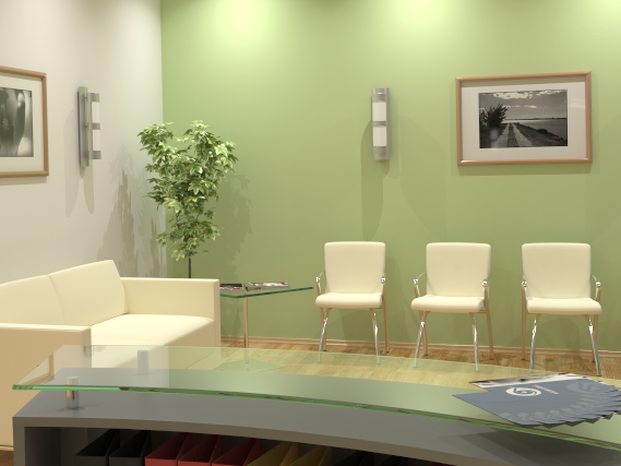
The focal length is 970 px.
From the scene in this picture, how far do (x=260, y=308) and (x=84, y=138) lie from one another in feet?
7.56

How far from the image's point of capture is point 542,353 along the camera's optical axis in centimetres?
778

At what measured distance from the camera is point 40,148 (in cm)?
632

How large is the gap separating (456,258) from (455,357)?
767mm

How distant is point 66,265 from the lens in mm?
6682

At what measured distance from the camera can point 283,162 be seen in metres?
8.17

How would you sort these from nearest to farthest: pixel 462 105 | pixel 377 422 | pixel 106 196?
pixel 377 422 < pixel 106 196 < pixel 462 105

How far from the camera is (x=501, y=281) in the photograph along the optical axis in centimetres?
782

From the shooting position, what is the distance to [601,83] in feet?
24.7

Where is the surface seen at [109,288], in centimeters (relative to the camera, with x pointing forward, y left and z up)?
(648, 136, -38)

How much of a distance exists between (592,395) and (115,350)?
3.22 feet

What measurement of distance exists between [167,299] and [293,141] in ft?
6.86

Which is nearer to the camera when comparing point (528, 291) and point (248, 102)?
point (528, 291)

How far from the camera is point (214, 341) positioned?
6.58 meters

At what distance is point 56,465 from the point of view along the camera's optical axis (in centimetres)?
202

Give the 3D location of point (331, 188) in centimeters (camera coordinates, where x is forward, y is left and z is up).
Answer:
(808, -17, 37)

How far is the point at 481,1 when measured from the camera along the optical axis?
303 inches

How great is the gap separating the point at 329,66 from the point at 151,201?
6.17 ft

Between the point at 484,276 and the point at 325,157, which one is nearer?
the point at 484,276

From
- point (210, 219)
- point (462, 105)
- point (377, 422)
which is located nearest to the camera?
point (377, 422)

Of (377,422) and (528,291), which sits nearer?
(377,422)

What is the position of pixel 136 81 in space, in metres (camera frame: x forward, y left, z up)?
(7.84, 1.43, 1.25)

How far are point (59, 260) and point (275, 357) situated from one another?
486cm
